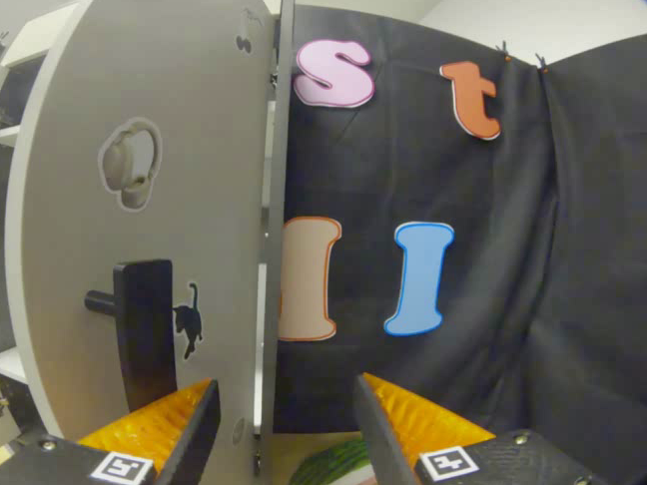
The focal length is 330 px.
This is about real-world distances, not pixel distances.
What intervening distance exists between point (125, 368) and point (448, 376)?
0.882 meters

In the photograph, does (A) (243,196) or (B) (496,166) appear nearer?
(A) (243,196)

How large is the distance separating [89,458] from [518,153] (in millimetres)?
1011

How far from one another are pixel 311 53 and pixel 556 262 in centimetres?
91.6

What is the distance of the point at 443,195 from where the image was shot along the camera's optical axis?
730mm

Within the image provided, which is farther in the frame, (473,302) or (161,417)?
(473,302)

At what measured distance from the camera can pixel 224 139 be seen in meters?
0.231

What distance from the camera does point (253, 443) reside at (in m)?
0.328

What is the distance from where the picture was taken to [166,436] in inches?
3.20

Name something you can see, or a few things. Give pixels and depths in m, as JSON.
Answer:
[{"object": "toy watermelon slice", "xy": [330, 473], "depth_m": 0.461}]

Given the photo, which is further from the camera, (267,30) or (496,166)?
(496,166)

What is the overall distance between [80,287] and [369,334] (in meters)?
0.702

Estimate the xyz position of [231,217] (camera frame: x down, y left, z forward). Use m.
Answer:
(-0.024, 0.076, 0.257)

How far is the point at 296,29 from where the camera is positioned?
25.48 inches

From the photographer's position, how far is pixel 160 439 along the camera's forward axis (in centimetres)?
7.9

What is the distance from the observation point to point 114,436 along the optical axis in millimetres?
73

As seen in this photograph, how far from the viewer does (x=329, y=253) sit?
2.271 feet

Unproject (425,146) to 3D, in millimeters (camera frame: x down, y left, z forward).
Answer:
(-261, -252, 713)
